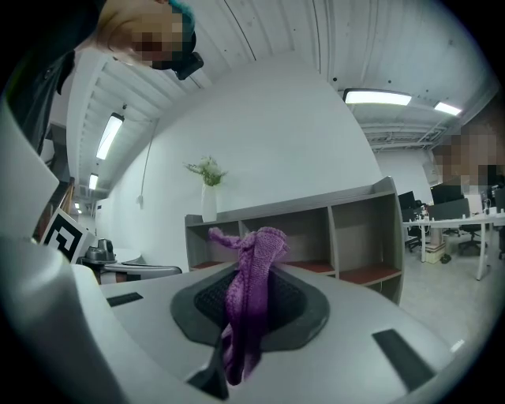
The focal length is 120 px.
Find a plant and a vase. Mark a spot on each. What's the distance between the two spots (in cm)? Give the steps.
Plant: pixel (207, 167), depth ≈ 53.2 cm
Vase: pixel (209, 209), depth ≈ 53.2 cm
Offset in the image plane ≈ 19.8 cm
Depth offset = 53.2 − 53.2 = 0.0 cm
Straight-line distance = √(offset in the image plane² + depth offset²) = √(19.8² + 0.0²) = 19.8 cm
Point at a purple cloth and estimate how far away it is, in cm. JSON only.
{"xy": [263, 246], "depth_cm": 8.6}
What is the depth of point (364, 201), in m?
0.391
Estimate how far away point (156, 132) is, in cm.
119.2
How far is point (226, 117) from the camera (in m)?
0.745
